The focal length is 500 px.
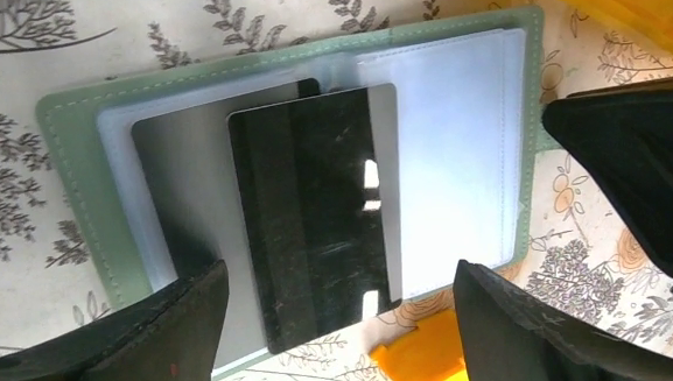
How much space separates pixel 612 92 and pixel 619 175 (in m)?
0.031

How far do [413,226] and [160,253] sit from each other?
0.291 ft

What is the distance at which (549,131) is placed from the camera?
20.6 centimetres

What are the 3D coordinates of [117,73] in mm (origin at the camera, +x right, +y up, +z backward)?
(-58, 31, -134)

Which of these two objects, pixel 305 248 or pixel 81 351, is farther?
pixel 305 248

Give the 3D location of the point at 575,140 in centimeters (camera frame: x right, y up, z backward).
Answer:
(9.4, 2.0, -19.5)

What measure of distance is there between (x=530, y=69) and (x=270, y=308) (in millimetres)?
135

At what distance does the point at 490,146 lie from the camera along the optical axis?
0.192 metres

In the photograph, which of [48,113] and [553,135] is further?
[553,135]

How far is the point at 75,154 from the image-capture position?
0.442 feet

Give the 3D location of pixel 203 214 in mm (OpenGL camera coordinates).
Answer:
(-40, -7, -151)

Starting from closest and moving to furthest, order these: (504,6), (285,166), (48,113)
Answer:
(48,113) → (285,166) → (504,6)

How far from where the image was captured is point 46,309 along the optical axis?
0.466 ft

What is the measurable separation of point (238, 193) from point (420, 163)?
0.217 ft

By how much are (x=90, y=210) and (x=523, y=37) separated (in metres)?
0.159

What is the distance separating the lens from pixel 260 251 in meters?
0.160

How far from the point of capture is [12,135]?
0.418 feet

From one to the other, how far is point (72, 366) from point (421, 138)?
0.435ft

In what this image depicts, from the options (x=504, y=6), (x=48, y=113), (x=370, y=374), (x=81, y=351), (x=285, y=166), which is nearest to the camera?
(x=81, y=351)

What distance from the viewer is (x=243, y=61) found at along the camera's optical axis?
5.79 inches

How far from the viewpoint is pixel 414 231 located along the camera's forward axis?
186mm

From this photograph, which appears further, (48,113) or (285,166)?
(285,166)

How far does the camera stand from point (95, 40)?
5.11 inches
